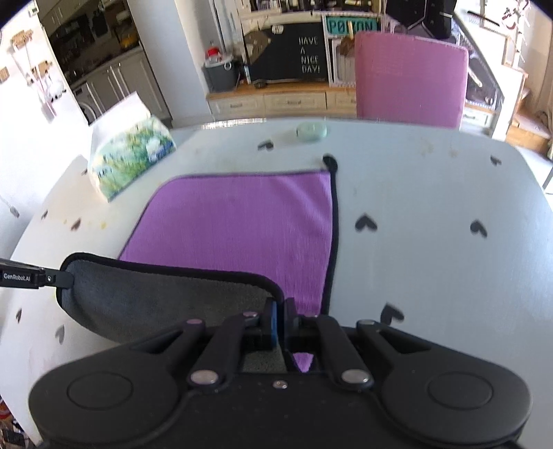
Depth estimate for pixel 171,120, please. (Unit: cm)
211.6 centimeters
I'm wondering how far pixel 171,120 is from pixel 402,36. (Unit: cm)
207.1 centimeters
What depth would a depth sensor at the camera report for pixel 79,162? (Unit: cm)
56.9 centimeters
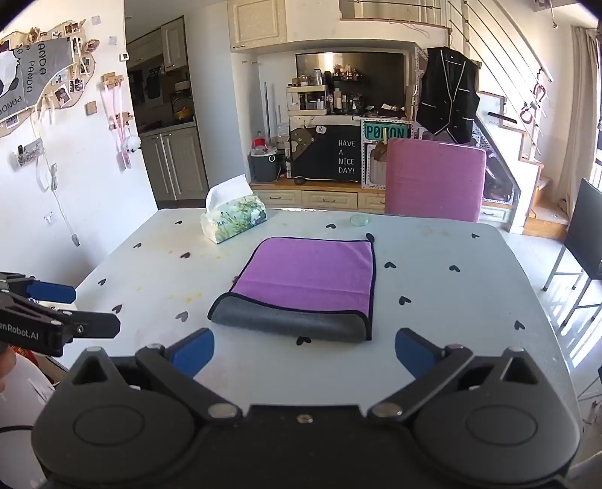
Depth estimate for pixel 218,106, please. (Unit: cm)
204.8 centimeters
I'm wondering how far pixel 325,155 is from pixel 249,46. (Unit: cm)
113.0 centimeters
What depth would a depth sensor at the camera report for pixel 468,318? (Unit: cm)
47.2 centimeters
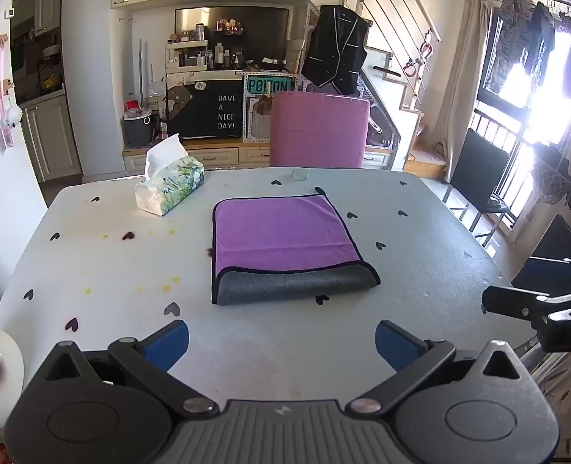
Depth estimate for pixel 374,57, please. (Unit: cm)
187.4 centimeters
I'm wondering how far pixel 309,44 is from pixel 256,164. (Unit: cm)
109.8 centimeters
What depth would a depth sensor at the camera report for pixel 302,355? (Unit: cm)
39.1 centimeters
